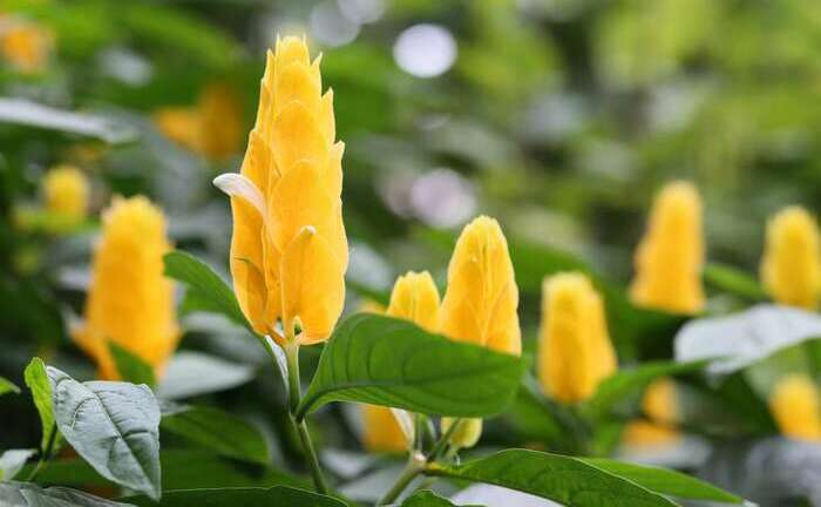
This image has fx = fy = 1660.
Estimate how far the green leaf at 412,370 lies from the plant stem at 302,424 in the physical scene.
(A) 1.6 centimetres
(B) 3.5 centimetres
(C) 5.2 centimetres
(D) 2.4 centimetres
C
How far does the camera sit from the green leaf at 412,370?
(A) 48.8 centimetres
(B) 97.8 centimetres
A
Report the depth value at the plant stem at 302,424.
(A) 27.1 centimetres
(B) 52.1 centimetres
B
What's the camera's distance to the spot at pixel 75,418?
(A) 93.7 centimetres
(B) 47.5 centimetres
B
